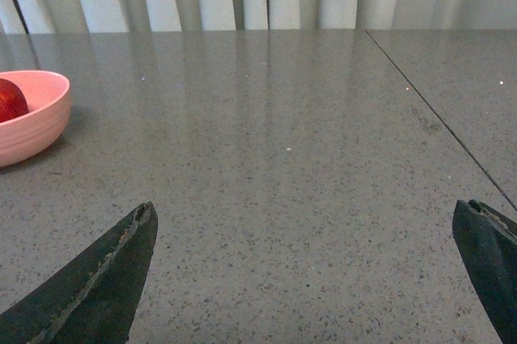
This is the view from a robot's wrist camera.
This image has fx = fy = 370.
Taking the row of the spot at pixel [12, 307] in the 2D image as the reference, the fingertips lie above it.
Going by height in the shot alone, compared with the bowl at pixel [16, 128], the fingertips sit lower.
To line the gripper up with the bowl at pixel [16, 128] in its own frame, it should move 21 centimetres left and 8 centimetres down.
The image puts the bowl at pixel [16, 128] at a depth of 30 centimetres.
